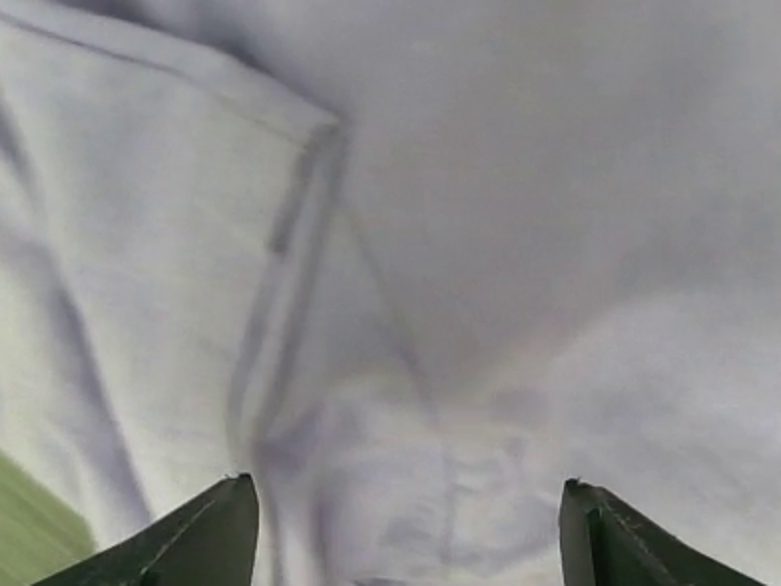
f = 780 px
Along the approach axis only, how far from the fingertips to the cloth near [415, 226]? roughly 5.9 cm
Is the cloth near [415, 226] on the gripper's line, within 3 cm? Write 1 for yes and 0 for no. 1
